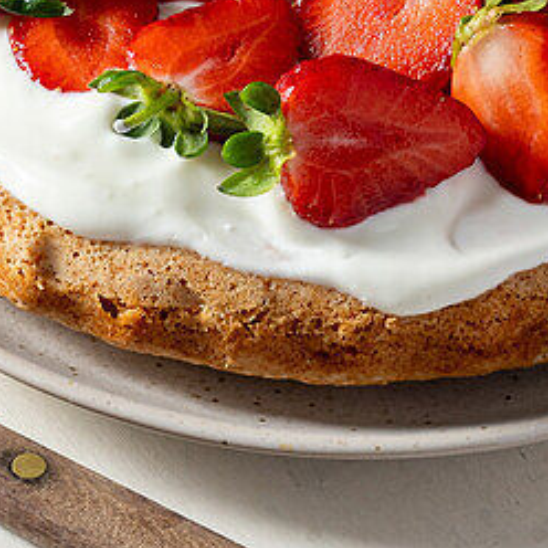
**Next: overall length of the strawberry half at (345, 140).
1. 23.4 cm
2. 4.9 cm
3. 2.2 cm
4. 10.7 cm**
2

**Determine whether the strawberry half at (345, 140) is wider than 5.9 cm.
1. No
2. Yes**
1

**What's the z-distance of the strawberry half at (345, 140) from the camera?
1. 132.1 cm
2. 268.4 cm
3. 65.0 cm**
3

